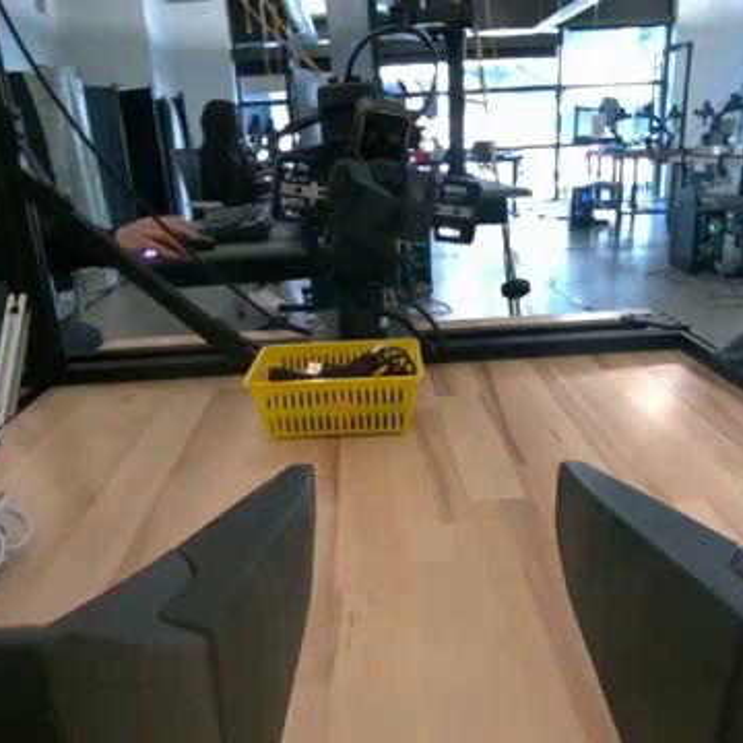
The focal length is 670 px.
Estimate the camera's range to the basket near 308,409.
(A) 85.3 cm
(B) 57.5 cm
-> (B)
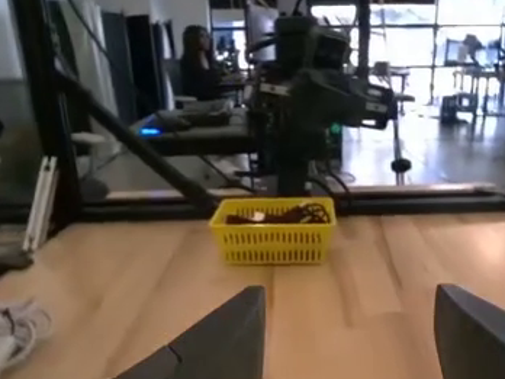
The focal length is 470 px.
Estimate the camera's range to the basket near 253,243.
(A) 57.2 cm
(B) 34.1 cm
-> (A)
